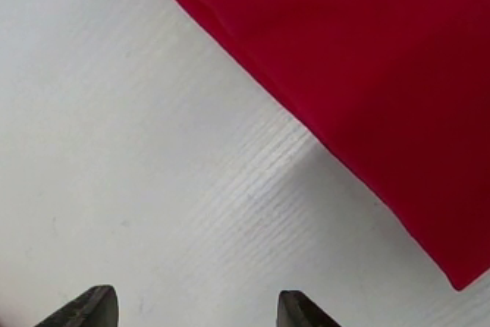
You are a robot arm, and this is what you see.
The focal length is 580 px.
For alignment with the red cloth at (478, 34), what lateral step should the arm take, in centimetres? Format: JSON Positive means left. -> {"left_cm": -9.0}
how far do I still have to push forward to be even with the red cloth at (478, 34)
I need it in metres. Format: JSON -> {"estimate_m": 0.086}
